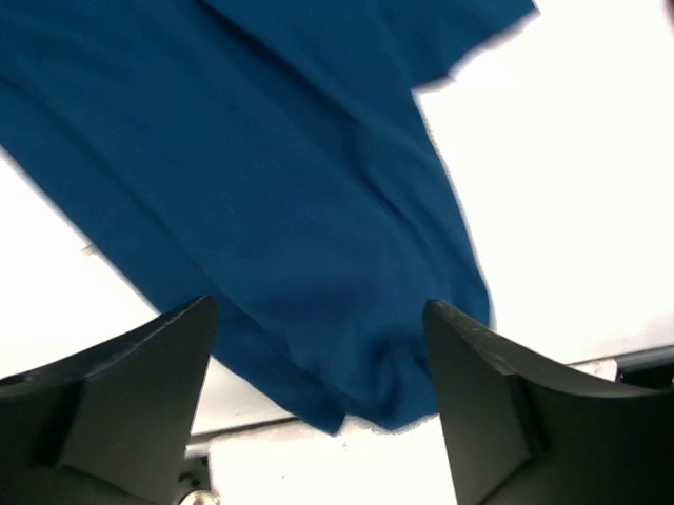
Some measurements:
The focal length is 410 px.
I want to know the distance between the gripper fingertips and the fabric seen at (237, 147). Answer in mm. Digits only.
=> 142
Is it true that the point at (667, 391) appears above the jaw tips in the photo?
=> no
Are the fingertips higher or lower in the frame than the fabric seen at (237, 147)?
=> lower
